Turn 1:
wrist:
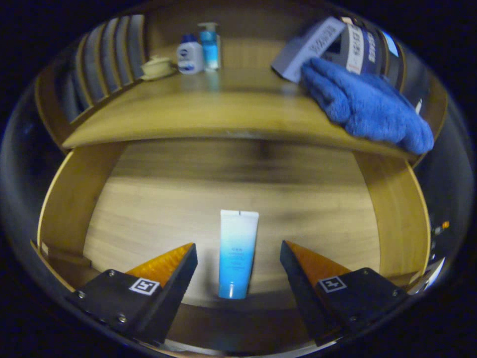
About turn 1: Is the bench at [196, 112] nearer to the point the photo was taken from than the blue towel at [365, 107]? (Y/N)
N.

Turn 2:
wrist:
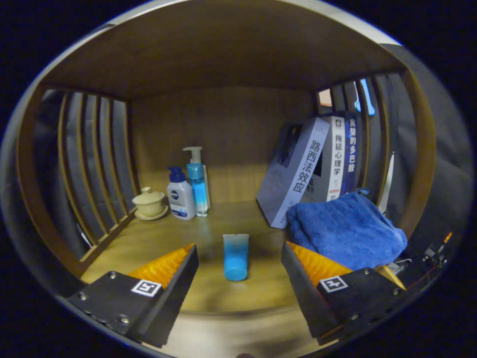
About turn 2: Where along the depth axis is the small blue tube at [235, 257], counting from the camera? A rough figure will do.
20 centimetres.

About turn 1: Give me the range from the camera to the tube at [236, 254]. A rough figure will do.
Roughly 16 centimetres.

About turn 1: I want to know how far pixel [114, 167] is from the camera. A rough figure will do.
Looks like 27 centimetres.

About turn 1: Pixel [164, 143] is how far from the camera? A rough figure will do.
Somewhere near 31 centimetres.

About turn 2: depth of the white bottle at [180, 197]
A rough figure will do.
Close to 33 centimetres.

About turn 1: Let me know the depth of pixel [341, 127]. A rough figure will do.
16 centimetres.

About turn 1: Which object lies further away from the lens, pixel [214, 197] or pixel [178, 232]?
The farther one is pixel [214, 197].

